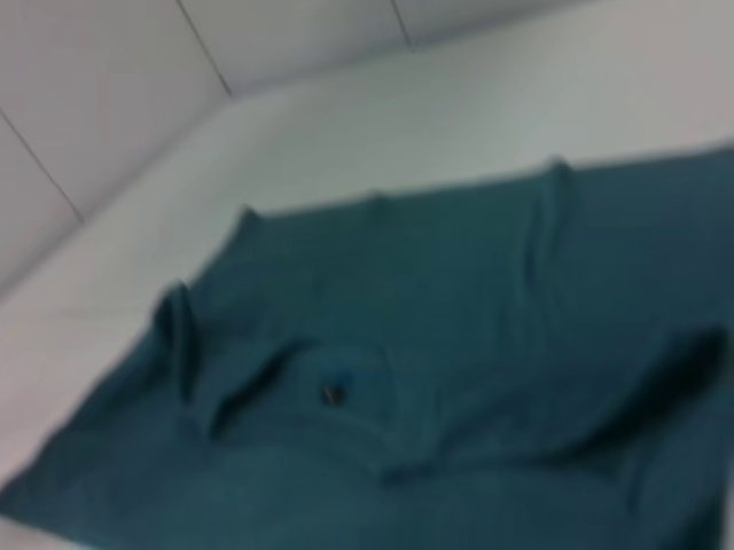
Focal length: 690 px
How far away does pixel column 562, row 254 sit from the point where this was shot? Approx. 49.5 centimetres
Range to pixel column 629, row 332? Approx. 40.5 centimetres
What's the distance from my viewpoint to pixel column 623, row 179? Approx. 53.9 centimetres
Depth estimate for pixel column 310, row 488, please. Approx. 41.4 centimetres
Guess how far pixel column 279, row 395 is from the lens. Approx. 49.9 centimetres
Which is the far one, pixel column 98, row 172 or pixel column 431, row 370? Pixel column 98, row 172
What's the spatial distance between pixel column 629, row 332 and pixel column 431, row 370? Approx. 12.3 centimetres
